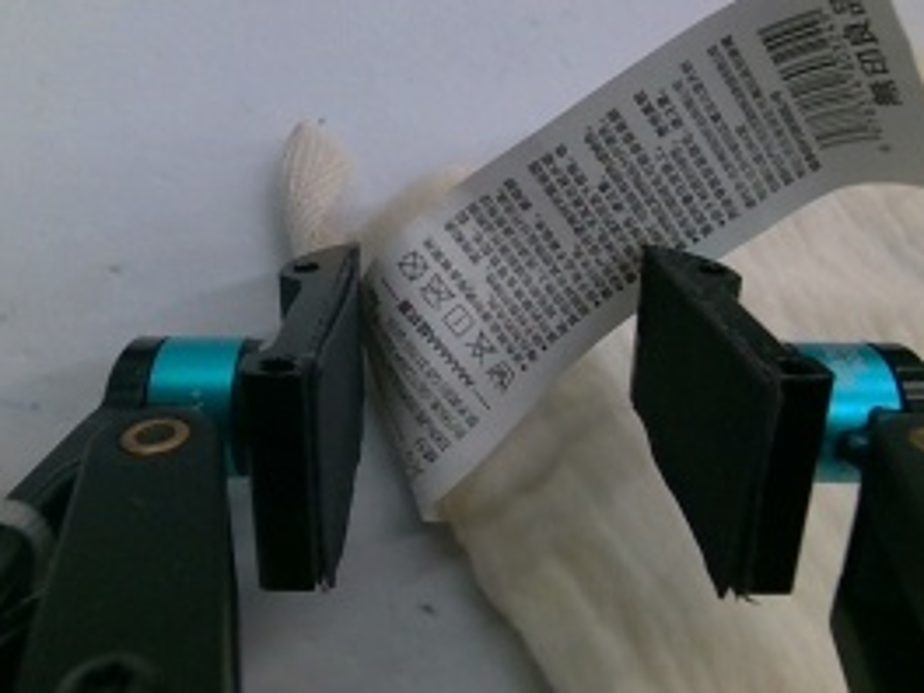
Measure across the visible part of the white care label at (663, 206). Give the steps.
Actual size ≈ 8.5 cm
Edge pixels: (378, 389), (909, 50)
Size in pixels = √((909 − 378)² + (389 − 50)²) = 630 px
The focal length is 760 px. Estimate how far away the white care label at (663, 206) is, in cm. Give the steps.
Distance = focal length × actual size / size in pixels = 760 × 8.5 / 630 = 10.3 cm
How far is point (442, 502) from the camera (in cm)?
10.5
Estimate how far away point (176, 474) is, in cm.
6.1
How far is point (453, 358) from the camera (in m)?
0.095
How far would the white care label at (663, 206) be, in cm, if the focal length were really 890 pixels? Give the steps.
Distance = focal length × actual size / size in pixels = 890 × 8.5 / 630 = 12.0 cm
